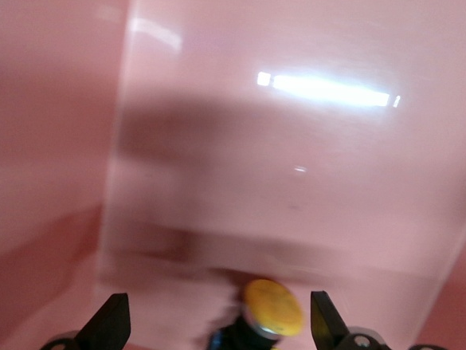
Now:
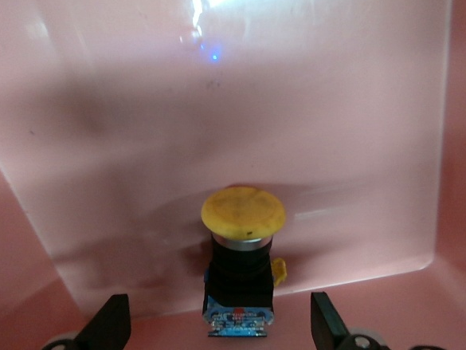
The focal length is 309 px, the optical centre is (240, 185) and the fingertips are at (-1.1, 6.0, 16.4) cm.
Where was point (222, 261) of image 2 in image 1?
[240, 334]
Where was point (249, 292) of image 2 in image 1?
out of view
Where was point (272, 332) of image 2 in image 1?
out of view
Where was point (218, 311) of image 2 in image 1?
out of view
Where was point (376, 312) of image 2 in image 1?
out of view
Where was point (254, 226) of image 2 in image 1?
[281, 321]
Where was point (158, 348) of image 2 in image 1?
out of view
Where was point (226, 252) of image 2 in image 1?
[246, 329]
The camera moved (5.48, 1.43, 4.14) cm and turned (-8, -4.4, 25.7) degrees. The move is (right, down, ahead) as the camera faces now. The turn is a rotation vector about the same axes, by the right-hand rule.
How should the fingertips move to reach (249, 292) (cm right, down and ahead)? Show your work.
In image 1: out of view, so can't triangulate
Depth: about 16.3 cm
Right of the camera = (x - centre x) * depth / focal length = (249 - 240) * 16.3 / 309 = 0.5 cm
Down from the camera = (y - centre y) * depth / focal length = (292 - 185) * 16.3 / 309 = 5.6 cm
From the fingertips = (right, down, depth) - fingertips = (0.5, 5.6, 16.3) - (-1.1, 6.0, 16.4) = (1.6, -0.4, -0.1) cm
Between the fingers? yes
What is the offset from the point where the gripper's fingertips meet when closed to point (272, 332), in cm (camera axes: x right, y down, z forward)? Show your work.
In image 1: out of view, so can't triangulate
Depth: about 17.8 cm
Right of the camera = (x - centre x) * depth / focal length = (272 - 240) * 17.8 / 309 = 1.8 cm
Down from the camera = (y - centre y) * depth / focal length = (332 - 185) * 17.8 / 309 = 8.5 cm
From the fingertips = (right, down, depth) - fingertips = (1.8, 8.5, 17.8) - (-1.1, 6.0, 16.4) = (2.9, 2.5, 1.4) cm
Between the fingers? no
